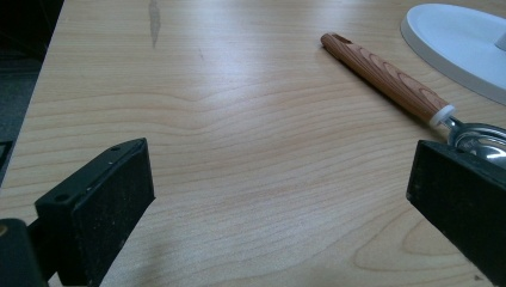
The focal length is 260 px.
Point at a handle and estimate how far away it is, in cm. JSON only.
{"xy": [409, 93], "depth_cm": 18.2}
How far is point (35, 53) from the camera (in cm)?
108.3
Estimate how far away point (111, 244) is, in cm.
6.4
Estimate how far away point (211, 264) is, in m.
0.107
